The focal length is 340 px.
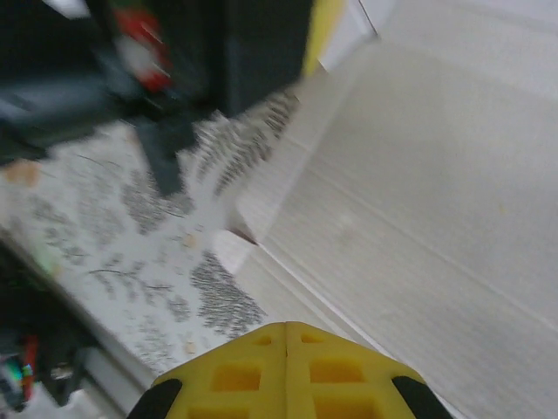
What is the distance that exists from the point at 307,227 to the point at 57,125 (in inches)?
4.92

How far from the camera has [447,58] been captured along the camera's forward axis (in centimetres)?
15.8

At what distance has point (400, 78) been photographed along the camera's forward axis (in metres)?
0.17

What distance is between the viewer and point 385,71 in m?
0.17

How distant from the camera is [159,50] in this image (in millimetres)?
82

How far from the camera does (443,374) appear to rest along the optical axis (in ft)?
0.50

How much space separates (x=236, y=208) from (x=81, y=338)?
18.2 centimetres

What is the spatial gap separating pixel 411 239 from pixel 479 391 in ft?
0.23

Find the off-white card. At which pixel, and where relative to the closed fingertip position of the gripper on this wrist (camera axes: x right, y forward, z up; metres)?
(418, 201), offset (0.064, 0.068, 0.039)

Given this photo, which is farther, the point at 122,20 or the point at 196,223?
the point at 196,223

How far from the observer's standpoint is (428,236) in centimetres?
15.9

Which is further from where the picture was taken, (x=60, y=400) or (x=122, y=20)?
(x=60, y=400)

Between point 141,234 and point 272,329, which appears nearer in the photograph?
point 272,329

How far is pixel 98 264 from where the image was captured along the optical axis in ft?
0.91

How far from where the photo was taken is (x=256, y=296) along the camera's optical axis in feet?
0.67

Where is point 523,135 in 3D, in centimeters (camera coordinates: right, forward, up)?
(10.3, 14.3, 3.1)

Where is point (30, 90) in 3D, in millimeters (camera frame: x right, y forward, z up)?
(-69, 92, 33)

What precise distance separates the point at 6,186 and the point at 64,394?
0.23m
